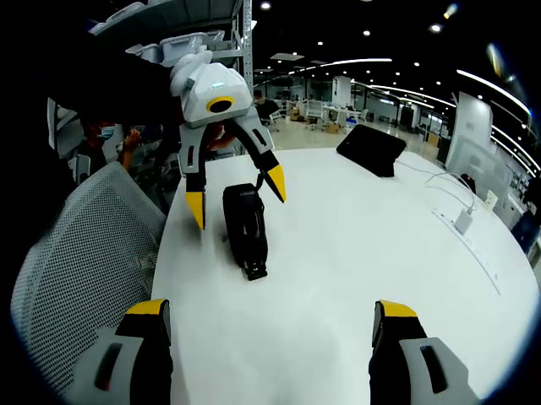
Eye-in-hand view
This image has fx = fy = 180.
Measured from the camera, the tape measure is 20cm away.
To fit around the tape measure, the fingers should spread 4cm.
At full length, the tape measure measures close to 12cm.
